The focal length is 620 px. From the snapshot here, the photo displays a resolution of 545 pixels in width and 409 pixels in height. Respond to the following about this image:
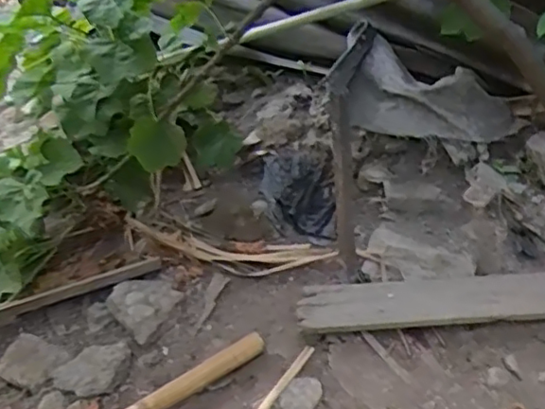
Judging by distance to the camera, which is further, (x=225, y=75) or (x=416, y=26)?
(x=225, y=75)

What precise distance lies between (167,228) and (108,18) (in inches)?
15.93

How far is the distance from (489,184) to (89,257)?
78.5 cm

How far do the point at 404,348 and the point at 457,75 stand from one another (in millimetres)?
561

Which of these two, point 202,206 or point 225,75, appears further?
point 225,75

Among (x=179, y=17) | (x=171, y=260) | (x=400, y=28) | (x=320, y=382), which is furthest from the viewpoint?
(x=179, y=17)

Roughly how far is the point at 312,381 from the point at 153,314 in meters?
0.307

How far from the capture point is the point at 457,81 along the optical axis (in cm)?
119.7

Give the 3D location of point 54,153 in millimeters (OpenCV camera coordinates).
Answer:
(-352, -82, 1038)

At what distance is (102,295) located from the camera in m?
1.105

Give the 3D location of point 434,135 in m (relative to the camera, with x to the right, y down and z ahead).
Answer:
(0.323, -0.136, 1.212)

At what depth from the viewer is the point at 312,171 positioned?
128.1cm

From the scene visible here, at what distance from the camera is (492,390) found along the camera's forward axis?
0.888m

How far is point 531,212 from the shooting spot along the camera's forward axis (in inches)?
43.99

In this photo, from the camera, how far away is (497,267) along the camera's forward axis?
104.9 centimetres

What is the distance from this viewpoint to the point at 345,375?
0.932m

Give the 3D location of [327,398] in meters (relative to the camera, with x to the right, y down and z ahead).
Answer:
(0.083, 0.289, 0.913)

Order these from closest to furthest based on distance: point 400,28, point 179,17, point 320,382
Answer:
point 320,382 → point 400,28 → point 179,17

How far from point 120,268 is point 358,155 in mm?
514

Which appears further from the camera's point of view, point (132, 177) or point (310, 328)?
point (132, 177)

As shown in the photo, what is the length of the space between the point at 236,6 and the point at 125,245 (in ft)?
2.594

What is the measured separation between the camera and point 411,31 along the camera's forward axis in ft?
4.236

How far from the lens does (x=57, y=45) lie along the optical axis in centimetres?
139.8
